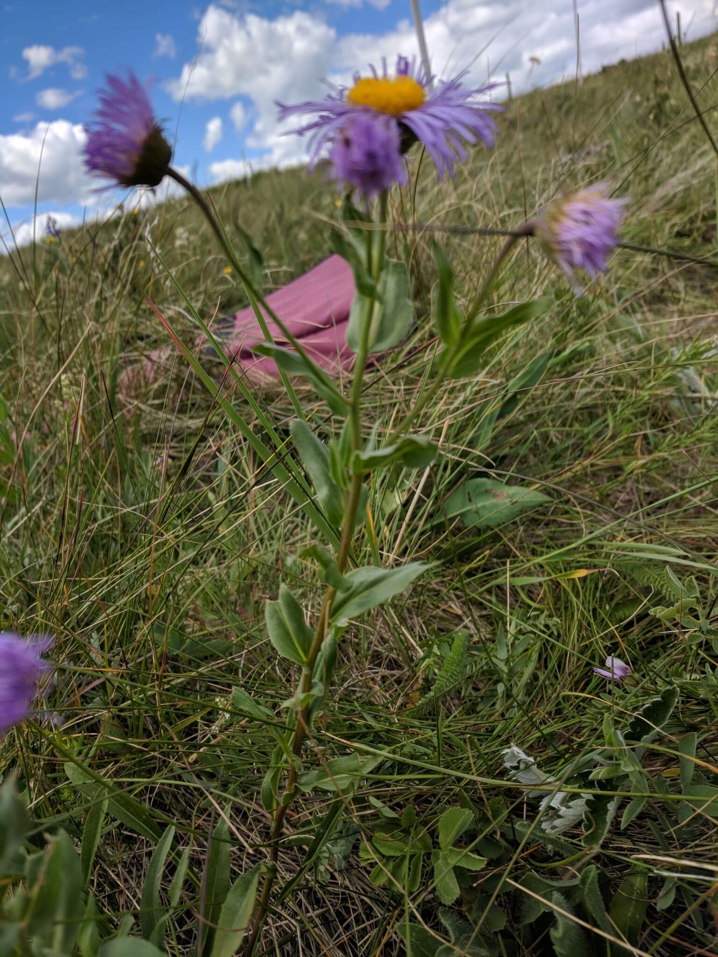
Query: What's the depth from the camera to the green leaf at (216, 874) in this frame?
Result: 0.209 meters.
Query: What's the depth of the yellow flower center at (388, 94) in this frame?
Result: 0.179 meters.
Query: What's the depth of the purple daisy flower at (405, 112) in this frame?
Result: 0.181 meters.
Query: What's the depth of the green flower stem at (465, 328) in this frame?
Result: 0.178 meters.
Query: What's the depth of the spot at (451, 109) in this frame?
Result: 0.186 meters.
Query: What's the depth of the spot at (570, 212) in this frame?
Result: 0.179 meters.
